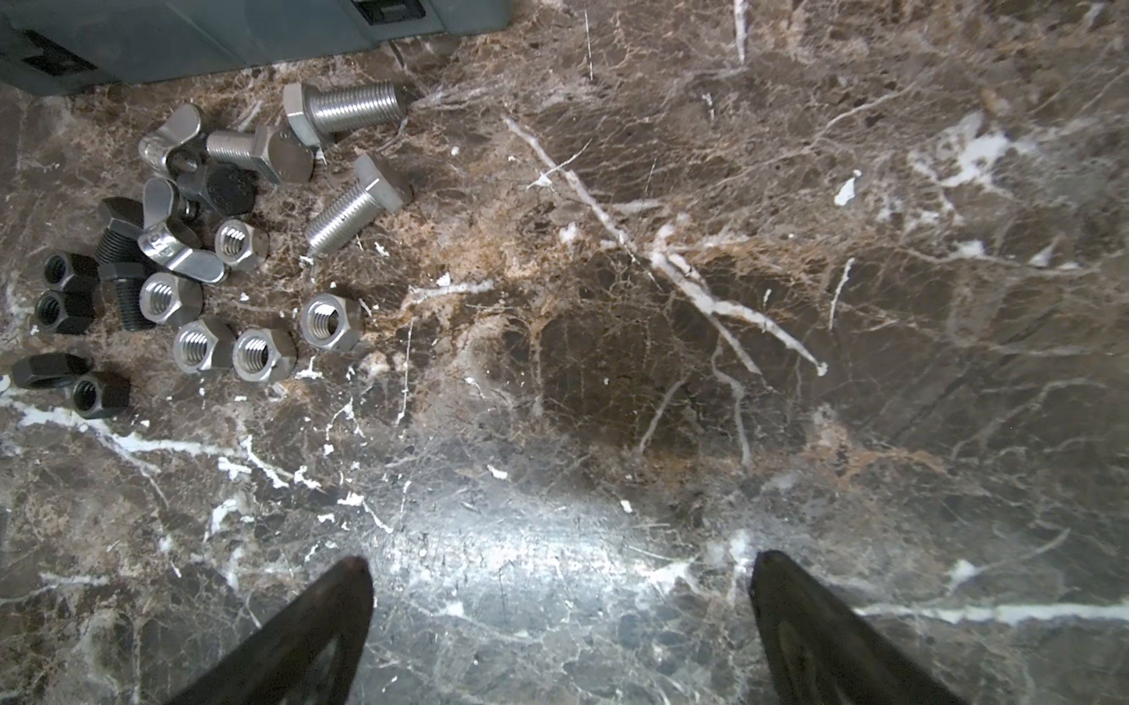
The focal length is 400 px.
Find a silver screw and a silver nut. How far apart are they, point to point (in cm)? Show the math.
Silver screw: pixel (382, 192), depth ~ 17.3 cm
Silver nut: pixel (331, 314), depth ~ 19.4 cm
Difference across the image ~ 5.9 cm
Depth difference = 19.4 - 17.3 = 2.1 cm
Distance = sqrt(difference across the image**2 + depth difference**2) = sqrt(5.9**2 + 2.1**2) = 6.3 cm
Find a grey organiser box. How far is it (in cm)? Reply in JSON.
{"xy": [206, 27], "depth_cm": 18.2}
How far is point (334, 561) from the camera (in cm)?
18.9
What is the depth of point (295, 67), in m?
0.208
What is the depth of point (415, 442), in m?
0.185
